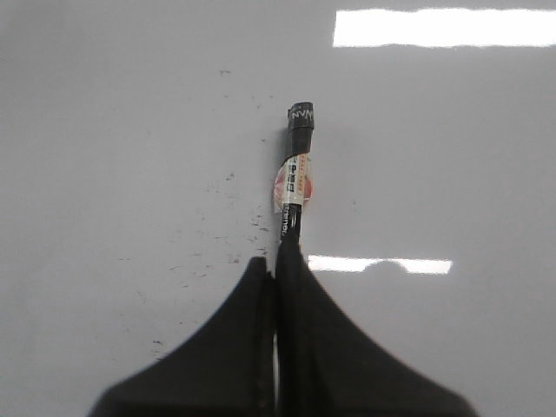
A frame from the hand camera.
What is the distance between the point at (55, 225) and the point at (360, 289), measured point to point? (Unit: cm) 24.2 cm.
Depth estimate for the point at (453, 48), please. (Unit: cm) 37.1 cm.
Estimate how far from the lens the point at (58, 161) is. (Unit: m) 0.345 m.
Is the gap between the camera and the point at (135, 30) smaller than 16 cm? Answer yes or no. No.
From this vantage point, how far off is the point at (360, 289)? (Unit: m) 0.326 m.
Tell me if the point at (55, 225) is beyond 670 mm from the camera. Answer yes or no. No.
